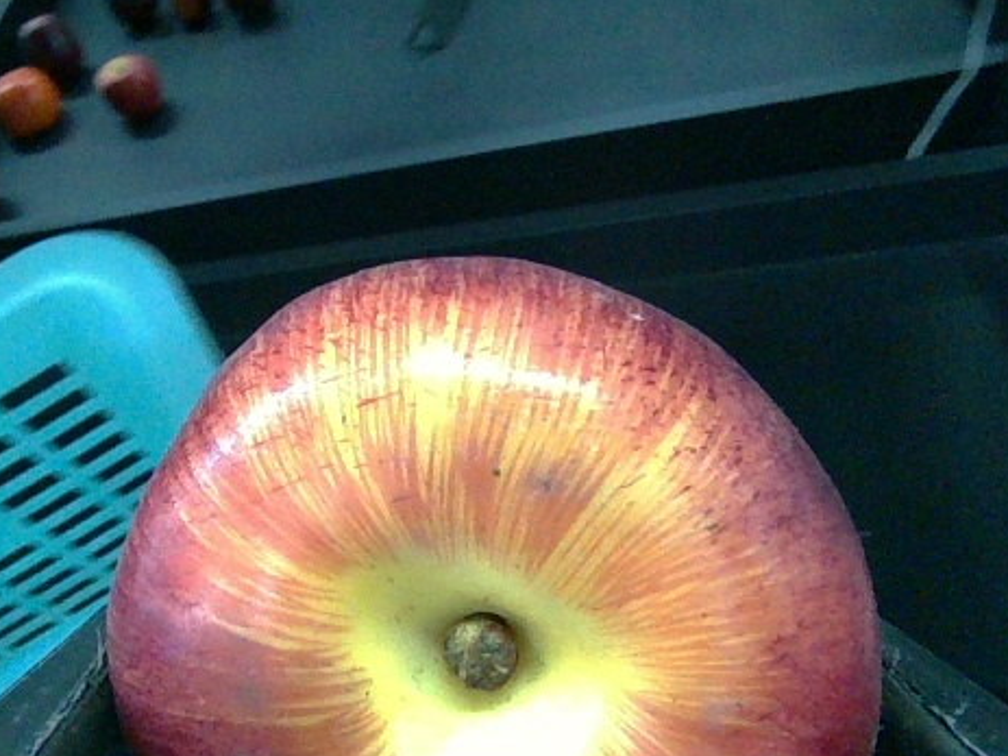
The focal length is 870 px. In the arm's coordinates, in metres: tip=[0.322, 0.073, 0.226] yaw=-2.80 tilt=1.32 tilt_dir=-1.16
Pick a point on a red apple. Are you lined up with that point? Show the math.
Red apple: at (488, 615)
Where the gripper would land if lowered straight down: (479, 620)
Gap right in the picture ≈ 0.004 m
Gap up in the picture ≈ -0.012 m
Picture right, in the arm's axes = (cos(yaw), sin(yaw)) = (cos(-2.80), sin(-2.80)) = (-0.942, -0.335)
Picture up, in the arm's axes = (-sin(yaw), cos(yaw)) = (0.335, -0.942)
Move = gap right × picture right + gap up × picture up = 0.004 × (-0.942, -0.335) + (-0.012) × (0.335, -0.942) = (-0.008, 0.010) m
New position = tip + move = (0.322, 0.073) + (-0.008, 0.010) = (0.314, 0.083) m
Length of the move = √((-0.008)² + 0.010²) = 0.013 m
Lined up (within 0.02 m)? 0.013 < 0.02, so yes
